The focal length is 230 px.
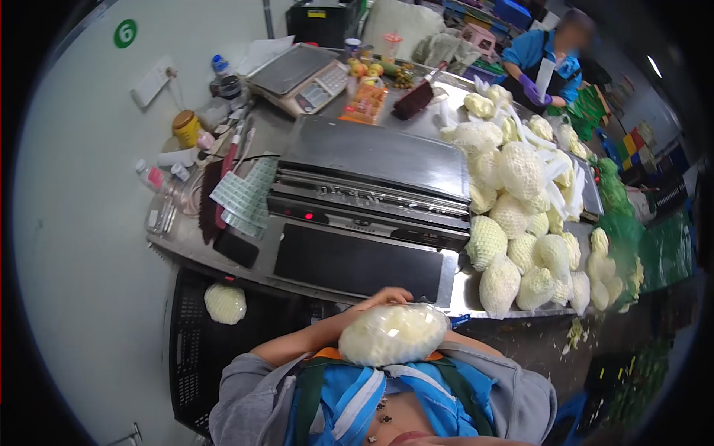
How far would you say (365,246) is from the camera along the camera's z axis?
540 mm

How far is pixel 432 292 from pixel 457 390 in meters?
0.321

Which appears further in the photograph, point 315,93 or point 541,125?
point 541,125

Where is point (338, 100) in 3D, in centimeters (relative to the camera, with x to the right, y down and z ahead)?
(-11.0, -48.7, 86.9)

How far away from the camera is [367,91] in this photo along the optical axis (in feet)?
2.752

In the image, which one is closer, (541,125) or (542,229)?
(542,229)

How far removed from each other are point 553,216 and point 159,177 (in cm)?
149.1

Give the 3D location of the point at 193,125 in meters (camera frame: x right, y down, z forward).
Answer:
(-0.647, -0.343, 0.635)

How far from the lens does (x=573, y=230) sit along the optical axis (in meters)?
0.850

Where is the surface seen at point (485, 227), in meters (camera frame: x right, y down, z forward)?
(0.365, 0.033, 0.623)

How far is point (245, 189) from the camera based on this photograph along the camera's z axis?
0.654 m

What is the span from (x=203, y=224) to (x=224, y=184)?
5.50 inches

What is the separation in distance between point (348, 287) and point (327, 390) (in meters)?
0.311

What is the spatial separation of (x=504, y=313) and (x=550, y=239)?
305mm

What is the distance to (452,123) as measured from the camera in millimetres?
869

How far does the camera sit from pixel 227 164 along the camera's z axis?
0.641m

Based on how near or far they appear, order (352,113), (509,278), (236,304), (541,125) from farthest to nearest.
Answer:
(541,125)
(352,113)
(236,304)
(509,278)

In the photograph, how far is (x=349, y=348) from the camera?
267mm

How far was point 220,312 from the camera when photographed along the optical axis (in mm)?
614

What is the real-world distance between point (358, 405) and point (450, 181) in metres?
0.543

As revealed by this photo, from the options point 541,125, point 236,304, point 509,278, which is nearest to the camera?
point 509,278

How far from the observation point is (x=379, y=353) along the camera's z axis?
245mm

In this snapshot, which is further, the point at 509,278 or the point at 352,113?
the point at 352,113
